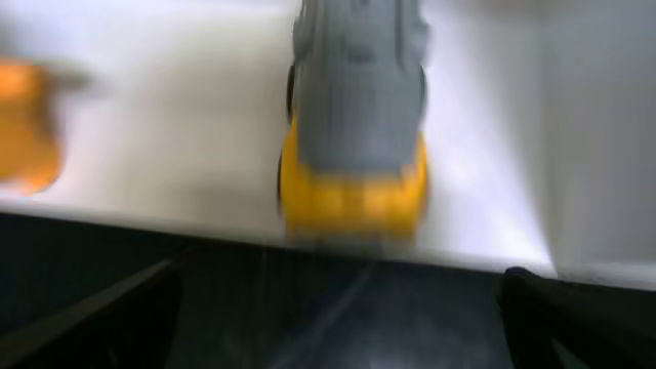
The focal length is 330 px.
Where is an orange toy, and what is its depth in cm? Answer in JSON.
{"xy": [28, 142], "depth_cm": 15.0}
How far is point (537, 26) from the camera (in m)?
0.18
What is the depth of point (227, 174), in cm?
16.6
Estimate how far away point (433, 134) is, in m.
0.17
